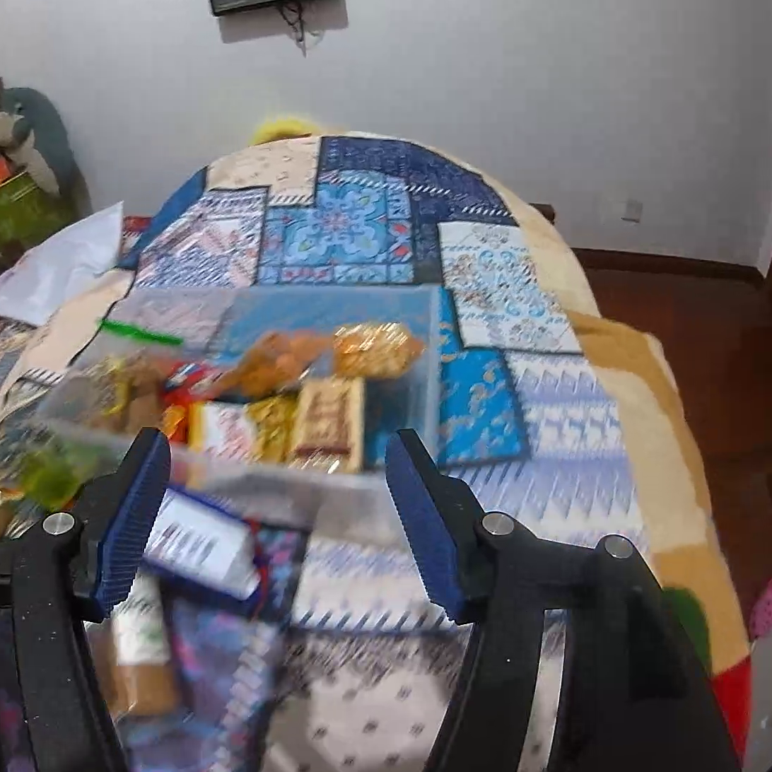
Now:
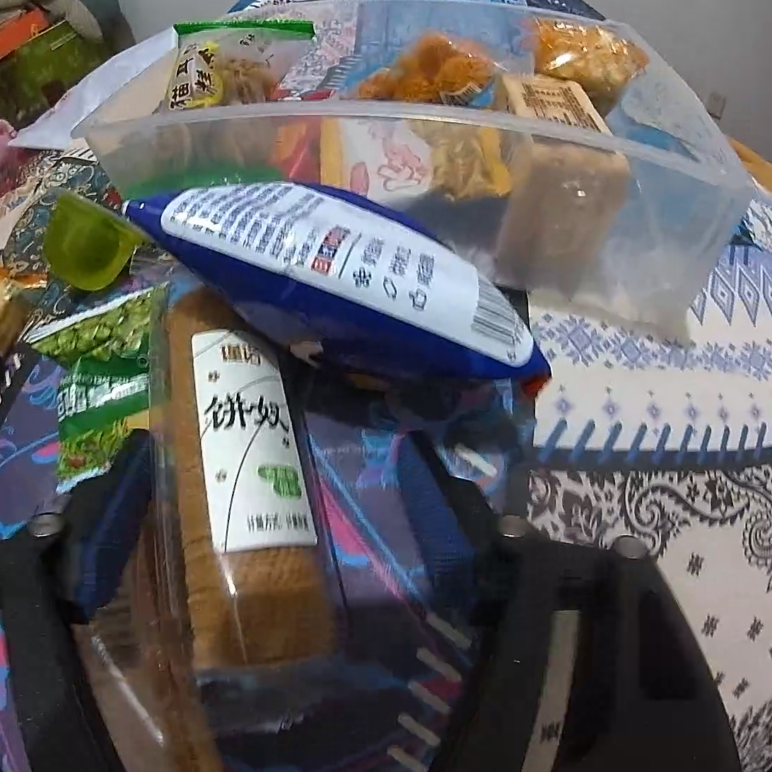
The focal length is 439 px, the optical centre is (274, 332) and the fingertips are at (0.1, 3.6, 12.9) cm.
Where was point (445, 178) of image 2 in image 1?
[257, 464]
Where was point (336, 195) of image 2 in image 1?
[182, 492]
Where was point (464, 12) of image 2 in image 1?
[304, 297]
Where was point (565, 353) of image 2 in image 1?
[325, 570]
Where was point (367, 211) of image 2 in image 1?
[197, 502]
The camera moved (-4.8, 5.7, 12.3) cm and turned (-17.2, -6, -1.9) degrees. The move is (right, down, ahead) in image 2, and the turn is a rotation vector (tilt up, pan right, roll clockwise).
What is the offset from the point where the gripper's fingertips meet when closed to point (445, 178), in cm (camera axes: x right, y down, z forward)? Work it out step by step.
In image 1: (257, 464)
Lens distortion: too large to triangulate
Estimated depth ≈ 12.0 cm
Right of the camera ≈ 5.2 cm
Down from the camera ≈ -4.7 cm
Offset = (right, down, depth) − fingertips = (5.2, -4.7, 12.0) − (0.1, 3.6, 12.9) = (5.1, -8.3, -0.9) cm
Between the fingers? no
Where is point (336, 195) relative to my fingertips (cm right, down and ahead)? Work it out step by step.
In image 1: (182, 492)
Lens distortion: too large to triangulate
Estimated depth ≈ 12.1 cm
Right of the camera ≈ 1.8 cm
Down from the camera ≈ -3.9 cm
Offset = (right, down, depth) − fingertips = (1.8, -3.9, 12.1) − (0.1, 3.6, 12.9) = (1.7, -7.5, -0.8) cm
Between the fingers? no
